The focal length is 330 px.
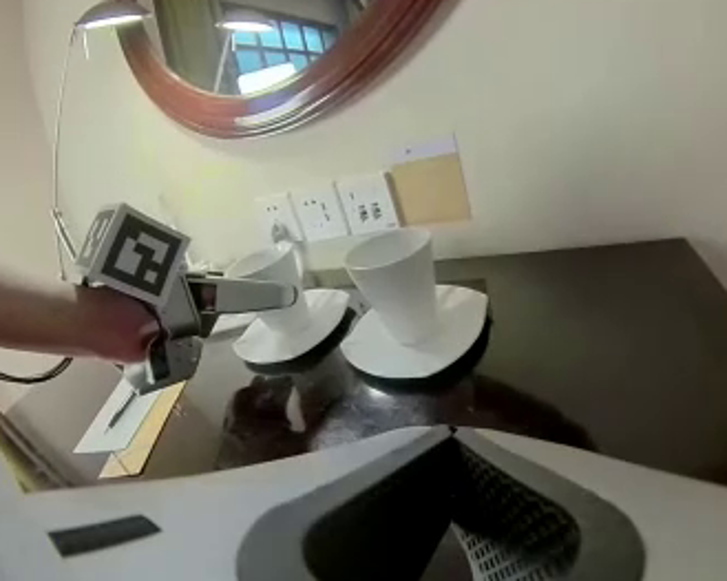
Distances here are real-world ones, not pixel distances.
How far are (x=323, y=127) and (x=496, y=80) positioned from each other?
258mm

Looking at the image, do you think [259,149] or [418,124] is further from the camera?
[259,149]

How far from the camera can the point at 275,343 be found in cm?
41.1

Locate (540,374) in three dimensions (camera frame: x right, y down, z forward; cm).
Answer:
(13.6, 7.0, 23.6)

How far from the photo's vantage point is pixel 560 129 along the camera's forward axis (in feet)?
1.035

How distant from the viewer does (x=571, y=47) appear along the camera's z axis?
261 mm

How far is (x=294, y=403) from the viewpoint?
0.321 m

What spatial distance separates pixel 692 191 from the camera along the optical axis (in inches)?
10.37

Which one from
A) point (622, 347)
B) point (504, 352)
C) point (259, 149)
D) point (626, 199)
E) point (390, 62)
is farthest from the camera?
point (259, 149)

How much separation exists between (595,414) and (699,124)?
0.356m

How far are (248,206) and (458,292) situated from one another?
451mm

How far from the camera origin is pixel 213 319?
32.7 cm

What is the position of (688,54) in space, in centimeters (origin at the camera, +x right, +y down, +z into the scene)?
(33.7, -25.9, 19.4)

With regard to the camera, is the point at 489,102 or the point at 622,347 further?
the point at 489,102

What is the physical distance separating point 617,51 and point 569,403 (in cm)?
37.2

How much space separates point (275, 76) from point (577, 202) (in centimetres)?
46.7

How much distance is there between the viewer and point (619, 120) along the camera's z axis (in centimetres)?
27.4

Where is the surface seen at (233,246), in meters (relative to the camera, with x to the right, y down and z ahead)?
(-0.277, -0.089, 0.708)

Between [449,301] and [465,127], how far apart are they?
0.729ft

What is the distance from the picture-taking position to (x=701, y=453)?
124mm

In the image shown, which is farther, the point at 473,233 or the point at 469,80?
the point at 473,233

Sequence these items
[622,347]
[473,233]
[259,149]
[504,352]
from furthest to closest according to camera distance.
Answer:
1. [259,149]
2. [473,233]
3. [504,352]
4. [622,347]

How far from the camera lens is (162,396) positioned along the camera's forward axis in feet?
1.336
